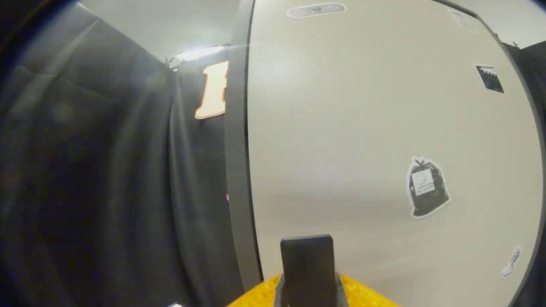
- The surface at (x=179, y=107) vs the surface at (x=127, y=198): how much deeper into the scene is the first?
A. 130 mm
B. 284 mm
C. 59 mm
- B.
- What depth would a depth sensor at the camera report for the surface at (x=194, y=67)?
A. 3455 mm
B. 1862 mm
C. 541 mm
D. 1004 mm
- D.
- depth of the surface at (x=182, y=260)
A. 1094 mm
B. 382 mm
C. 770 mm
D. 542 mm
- C.
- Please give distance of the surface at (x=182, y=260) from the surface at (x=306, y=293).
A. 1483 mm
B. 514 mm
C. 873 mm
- C.
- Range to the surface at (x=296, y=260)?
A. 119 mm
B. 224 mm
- A.
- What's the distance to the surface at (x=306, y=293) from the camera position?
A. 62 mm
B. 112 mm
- B.
